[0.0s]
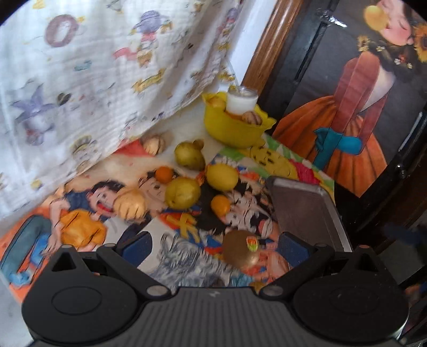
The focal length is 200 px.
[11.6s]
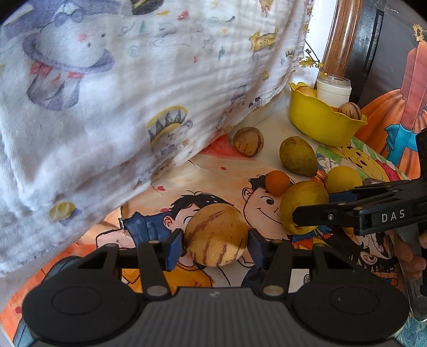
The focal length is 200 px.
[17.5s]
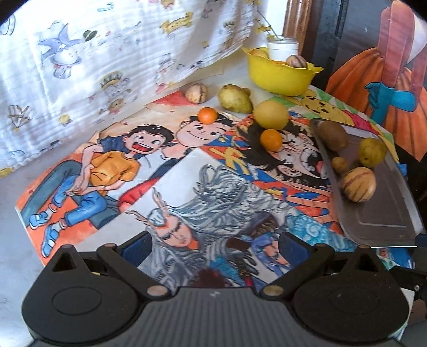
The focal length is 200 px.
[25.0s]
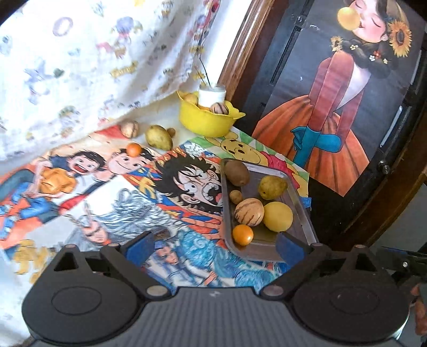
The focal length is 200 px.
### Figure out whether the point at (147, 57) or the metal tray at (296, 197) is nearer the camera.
The point at (147, 57).

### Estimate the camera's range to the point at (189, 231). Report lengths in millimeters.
305 mm.

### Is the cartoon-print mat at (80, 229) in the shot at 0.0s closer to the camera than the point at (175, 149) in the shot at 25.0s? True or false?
True.

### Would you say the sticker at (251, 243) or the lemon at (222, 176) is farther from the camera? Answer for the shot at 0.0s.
The lemon.

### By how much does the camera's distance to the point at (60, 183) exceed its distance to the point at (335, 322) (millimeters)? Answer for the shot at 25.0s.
223 mm.

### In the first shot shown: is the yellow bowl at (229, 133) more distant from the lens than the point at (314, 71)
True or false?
False.

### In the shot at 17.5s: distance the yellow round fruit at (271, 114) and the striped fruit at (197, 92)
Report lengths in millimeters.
157 mm.

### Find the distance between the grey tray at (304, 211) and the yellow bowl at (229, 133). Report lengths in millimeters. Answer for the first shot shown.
271 mm.

